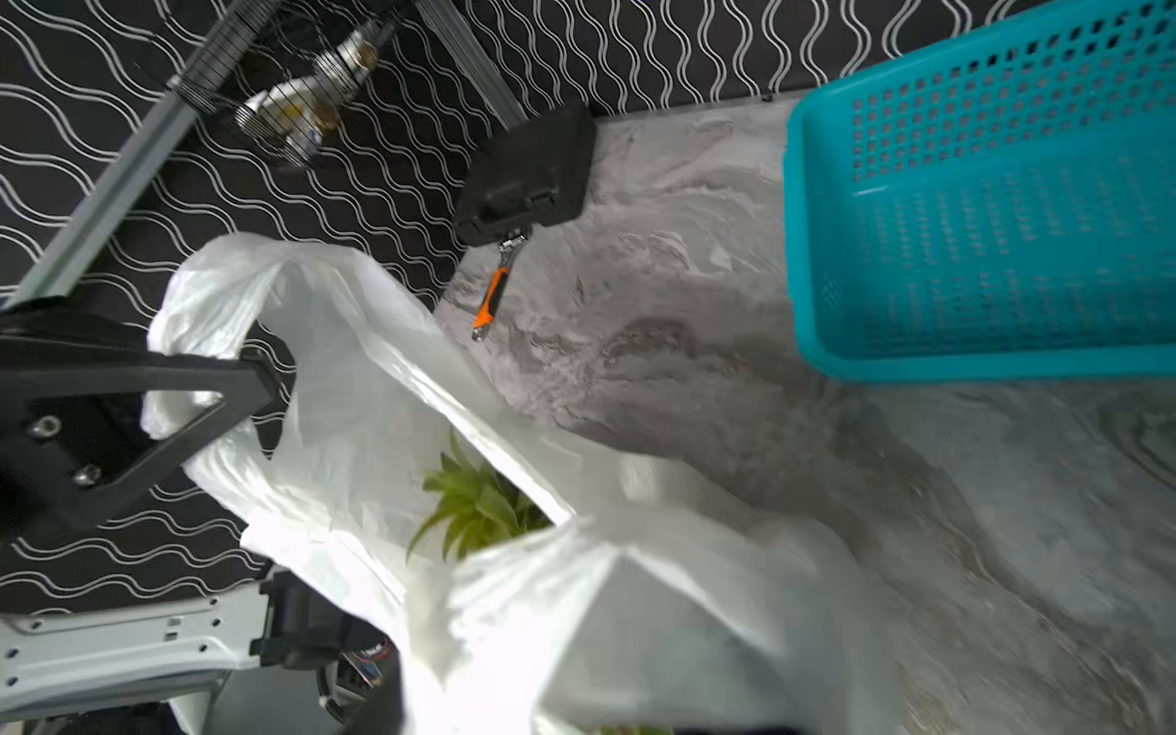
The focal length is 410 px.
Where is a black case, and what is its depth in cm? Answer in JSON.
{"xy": [528, 174], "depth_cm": 65.3}
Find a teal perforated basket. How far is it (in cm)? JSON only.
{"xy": [982, 164], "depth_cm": 37.9}
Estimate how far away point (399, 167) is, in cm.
70.7
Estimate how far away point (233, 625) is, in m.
0.37
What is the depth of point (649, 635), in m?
0.08
